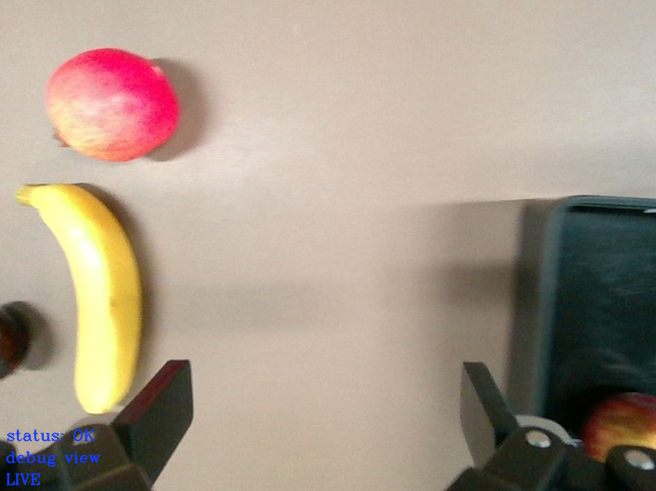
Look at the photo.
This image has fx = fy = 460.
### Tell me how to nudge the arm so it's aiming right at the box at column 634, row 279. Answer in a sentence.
Shift it 8.1 in to the right and 0.1 in up.

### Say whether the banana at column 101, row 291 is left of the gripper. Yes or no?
yes

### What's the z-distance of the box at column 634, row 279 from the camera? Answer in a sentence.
The camera is 12.4 in from the box at column 634, row 279.

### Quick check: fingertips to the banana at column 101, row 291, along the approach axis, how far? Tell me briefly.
Roughly 6.7 in ahead of the tips.

